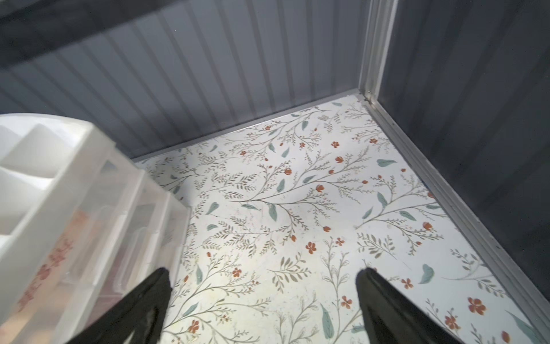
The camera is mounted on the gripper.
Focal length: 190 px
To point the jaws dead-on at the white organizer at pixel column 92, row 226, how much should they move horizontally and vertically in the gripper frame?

Move the gripper 213 mm to the left and 75 mm down.

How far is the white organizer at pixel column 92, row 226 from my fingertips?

254 mm, roughly.

